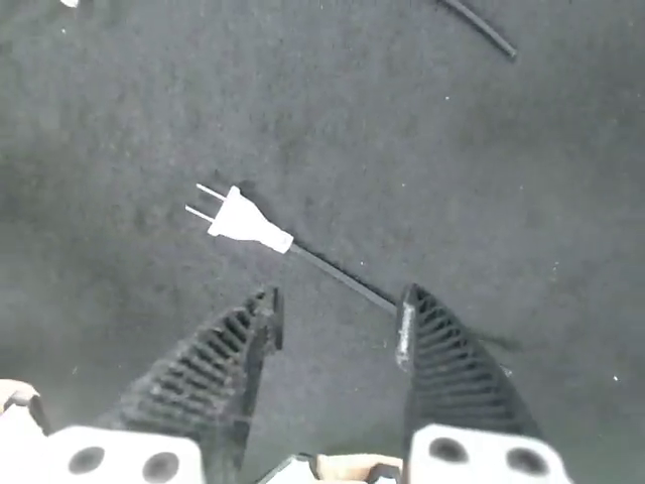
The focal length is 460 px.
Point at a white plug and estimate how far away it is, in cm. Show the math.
Position in the image: (238, 221)
Edges: (225, 236), (254, 203)
Size in pixels = √((254 − 225)² + (236 − 203)²) = 44 px
Actual size ≈ 2.3 cm
Depth = focal length × actual size / size in pixels = 460 × 2.3 / 44 = 24.0 cm
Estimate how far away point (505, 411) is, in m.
0.084
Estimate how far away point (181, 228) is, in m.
0.233
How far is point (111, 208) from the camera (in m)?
0.231
